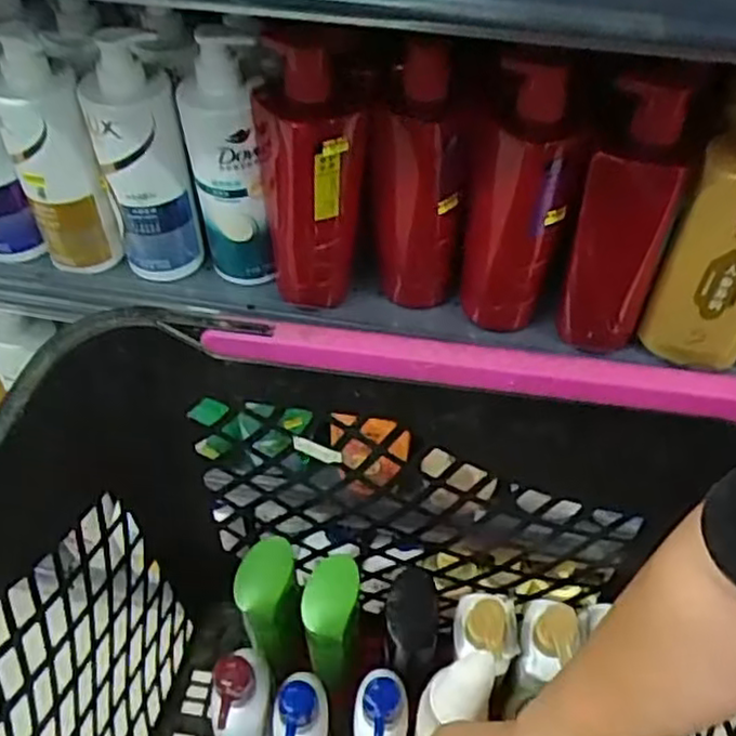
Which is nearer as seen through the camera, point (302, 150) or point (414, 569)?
point (302, 150)

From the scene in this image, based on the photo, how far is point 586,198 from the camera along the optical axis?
1.877 feet

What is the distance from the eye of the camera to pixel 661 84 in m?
0.506

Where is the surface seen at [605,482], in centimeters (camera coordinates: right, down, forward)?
(18.8, 9.0, 60.1)

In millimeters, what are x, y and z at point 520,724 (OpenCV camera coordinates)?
(101, 236, 502)

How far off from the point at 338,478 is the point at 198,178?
0.281 metres

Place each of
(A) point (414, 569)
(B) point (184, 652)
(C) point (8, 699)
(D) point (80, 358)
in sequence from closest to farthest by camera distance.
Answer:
(C) point (8, 699) < (D) point (80, 358) < (A) point (414, 569) < (B) point (184, 652)

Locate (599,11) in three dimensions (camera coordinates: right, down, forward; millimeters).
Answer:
(132, -203, 432)

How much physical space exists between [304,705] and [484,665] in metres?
0.155

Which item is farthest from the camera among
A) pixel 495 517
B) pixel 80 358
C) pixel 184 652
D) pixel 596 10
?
pixel 184 652

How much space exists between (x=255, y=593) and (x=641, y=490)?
0.338 m

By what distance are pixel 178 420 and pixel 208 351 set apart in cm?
9.8

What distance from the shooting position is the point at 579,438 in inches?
22.36

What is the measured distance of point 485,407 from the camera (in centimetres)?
55.9

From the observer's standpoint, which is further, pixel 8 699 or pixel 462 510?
pixel 462 510

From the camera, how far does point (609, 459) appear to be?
0.582 metres

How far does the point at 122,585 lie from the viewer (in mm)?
676

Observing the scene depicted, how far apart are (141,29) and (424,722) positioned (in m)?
0.588

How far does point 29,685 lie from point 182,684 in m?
0.293

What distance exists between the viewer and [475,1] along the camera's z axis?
433mm

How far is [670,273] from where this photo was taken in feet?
1.977

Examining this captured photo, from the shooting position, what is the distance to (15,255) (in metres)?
0.726

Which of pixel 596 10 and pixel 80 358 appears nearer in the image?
pixel 596 10
